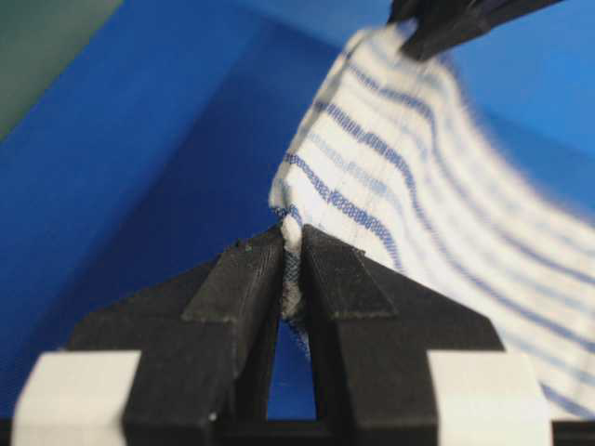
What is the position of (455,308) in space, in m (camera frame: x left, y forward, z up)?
(-0.027, 0.093, -0.014)

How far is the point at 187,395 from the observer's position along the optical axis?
70 millimetres

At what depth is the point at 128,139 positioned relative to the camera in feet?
0.901

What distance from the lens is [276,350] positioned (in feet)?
0.783

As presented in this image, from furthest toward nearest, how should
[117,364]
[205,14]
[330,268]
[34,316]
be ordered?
[205,14], [34,316], [330,268], [117,364]

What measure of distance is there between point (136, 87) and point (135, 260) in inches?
3.49

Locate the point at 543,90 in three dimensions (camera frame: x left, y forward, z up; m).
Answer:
(-0.128, 0.294, 0.064)

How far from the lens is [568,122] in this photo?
11.30 inches

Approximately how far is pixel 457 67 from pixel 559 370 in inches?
5.92

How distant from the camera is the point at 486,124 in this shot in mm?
287

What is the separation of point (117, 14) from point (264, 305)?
24.4cm

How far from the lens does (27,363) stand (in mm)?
233

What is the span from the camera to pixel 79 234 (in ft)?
0.837

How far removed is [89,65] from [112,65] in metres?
0.011

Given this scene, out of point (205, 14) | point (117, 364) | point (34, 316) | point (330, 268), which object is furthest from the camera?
point (205, 14)

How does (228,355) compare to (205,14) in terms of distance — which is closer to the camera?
(228,355)

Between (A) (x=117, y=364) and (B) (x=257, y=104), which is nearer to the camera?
(A) (x=117, y=364)

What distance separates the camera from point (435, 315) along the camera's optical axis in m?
0.093

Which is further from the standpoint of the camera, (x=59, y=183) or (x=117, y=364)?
(x=59, y=183)

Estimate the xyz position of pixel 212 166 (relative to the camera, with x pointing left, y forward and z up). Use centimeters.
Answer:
(3.4, 27.1, 2.4)

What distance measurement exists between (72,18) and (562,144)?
9.79 inches

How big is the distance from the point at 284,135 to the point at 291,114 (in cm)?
1.1

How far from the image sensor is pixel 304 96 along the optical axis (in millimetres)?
287
